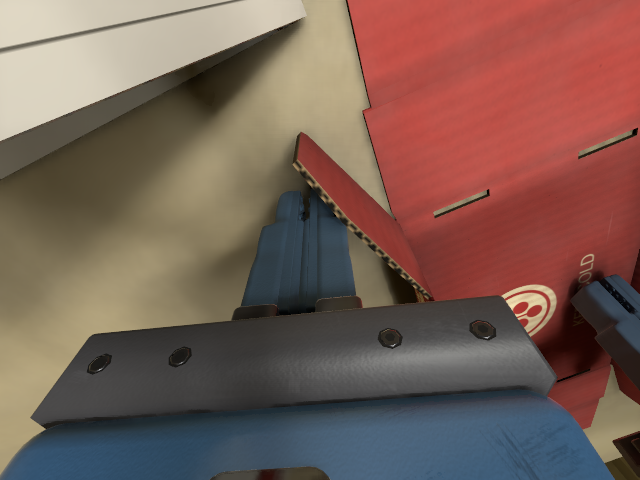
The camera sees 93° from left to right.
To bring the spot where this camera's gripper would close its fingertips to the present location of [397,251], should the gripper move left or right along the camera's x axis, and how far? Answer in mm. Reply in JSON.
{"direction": "right", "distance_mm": 38}

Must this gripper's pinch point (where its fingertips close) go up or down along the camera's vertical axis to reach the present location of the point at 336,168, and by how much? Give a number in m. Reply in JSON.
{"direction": "up", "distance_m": 0.021}

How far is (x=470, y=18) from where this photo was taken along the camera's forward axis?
0.130 m

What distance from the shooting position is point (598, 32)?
0.140 meters

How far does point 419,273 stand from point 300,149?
74mm

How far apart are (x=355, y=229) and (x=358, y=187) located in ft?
0.162

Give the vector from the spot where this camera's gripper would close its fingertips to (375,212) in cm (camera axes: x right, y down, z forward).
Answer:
(3.2, 0.0, -0.5)

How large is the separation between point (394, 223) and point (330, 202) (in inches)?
2.60

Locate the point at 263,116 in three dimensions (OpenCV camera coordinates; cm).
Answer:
(-2.6, -5.7, 14.0)

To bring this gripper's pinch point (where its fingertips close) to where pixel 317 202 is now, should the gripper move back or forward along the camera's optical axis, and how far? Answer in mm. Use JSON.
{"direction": "back", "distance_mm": 22}

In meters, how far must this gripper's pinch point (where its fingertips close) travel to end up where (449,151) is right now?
0.080

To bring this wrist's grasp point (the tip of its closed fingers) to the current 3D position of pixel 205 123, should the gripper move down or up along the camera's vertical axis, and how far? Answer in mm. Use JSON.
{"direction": "up", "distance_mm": 39}

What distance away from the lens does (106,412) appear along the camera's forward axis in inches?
2.18

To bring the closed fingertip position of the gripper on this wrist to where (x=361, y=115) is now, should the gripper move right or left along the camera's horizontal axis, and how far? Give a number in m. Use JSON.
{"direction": "right", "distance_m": 0.025}

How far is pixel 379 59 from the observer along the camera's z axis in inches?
5.21

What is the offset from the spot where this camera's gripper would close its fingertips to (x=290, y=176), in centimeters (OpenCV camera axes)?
(-1.0, -1.9, 0.3)

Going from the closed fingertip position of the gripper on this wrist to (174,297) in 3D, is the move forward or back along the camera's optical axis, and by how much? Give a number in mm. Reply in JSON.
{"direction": "forward", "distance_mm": 30}

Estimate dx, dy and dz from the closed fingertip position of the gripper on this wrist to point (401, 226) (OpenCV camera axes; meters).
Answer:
(0.053, 0.005, 0.026)

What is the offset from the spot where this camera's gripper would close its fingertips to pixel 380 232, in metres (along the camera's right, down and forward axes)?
(0.031, 0.010, -0.022)

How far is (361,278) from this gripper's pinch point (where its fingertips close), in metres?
0.067
